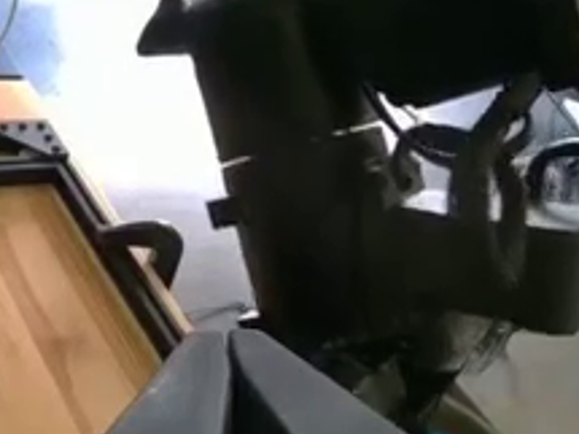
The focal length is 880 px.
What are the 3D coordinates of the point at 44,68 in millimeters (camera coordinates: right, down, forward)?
(-798, -483, 2749)

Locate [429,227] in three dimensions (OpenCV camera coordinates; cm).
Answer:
(4.1, 0.3, 27.5)

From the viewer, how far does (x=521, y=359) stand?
8.147ft

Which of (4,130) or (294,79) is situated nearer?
(294,79)

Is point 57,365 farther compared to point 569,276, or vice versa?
point 57,365

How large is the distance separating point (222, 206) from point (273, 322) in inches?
1.66

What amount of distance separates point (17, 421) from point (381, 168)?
0.412 meters

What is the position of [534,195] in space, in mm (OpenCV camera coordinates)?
(75, -7, 286)

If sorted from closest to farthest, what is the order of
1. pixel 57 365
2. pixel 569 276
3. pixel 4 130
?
pixel 569 276 < pixel 57 365 < pixel 4 130

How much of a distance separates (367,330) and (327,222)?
0.118ft

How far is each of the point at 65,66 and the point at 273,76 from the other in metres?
2.687

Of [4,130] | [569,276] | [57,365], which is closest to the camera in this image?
[569,276]

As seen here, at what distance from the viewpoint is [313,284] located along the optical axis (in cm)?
28.4

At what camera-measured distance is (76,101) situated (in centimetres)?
267.2

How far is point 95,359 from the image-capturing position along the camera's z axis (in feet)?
2.189

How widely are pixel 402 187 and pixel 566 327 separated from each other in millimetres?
64

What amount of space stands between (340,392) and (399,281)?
197mm

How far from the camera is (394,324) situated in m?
0.282

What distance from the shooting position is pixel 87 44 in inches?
117.78

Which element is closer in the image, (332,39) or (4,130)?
(332,39)

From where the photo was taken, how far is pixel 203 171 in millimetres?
2622

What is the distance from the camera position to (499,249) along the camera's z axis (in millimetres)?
269

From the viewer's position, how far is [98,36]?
10.119 feet
